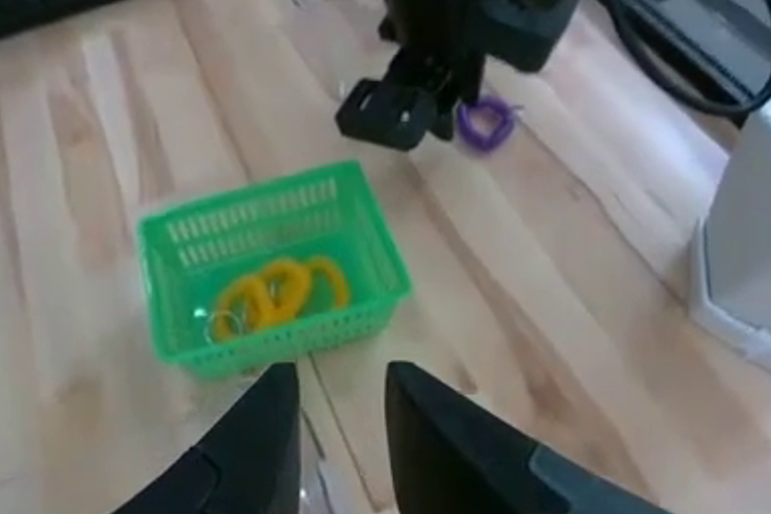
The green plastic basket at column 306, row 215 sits 357 millimeters from the gripper's fingertips.
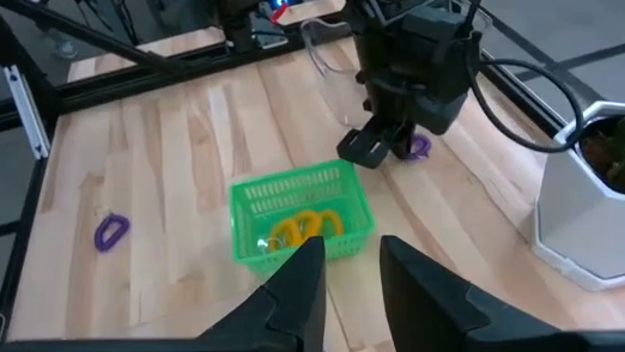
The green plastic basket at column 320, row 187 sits 390 millimeters from the gripper's fingertips.
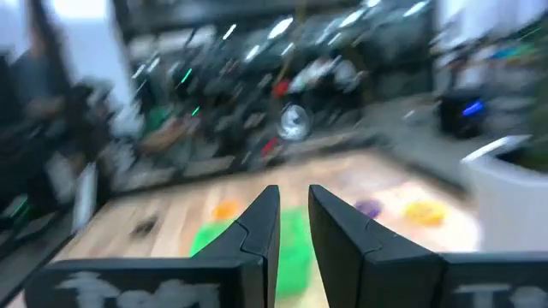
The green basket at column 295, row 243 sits 312 millimeters from the gripper's fingertips.
